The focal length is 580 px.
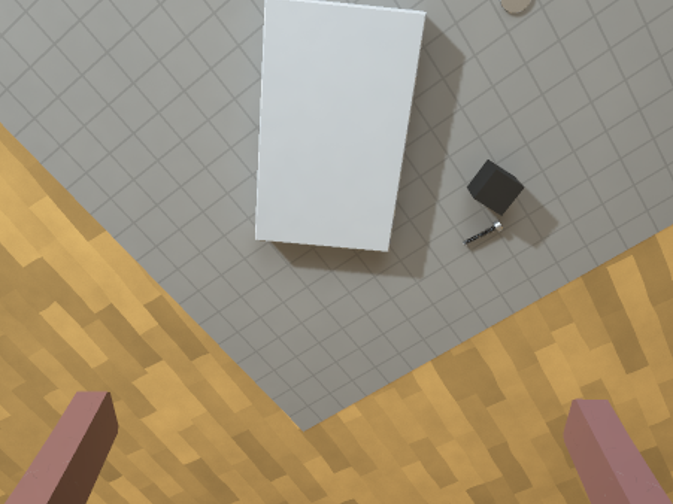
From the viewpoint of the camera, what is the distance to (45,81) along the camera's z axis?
0.359m

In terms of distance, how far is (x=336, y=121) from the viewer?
0.351 meters

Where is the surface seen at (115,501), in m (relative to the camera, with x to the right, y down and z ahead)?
(-0.202, 0.228, 0.515)

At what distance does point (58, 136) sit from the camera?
374 mm

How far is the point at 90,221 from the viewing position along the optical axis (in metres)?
0.399

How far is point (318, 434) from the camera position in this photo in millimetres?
481

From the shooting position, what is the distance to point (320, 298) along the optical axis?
0.425 metres

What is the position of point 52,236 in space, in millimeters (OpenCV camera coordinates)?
(-199, -11, 404)

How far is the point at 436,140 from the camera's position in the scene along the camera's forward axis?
0.377 meters

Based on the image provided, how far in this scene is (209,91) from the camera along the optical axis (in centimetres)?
36.3

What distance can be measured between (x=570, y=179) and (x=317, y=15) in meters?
0.195
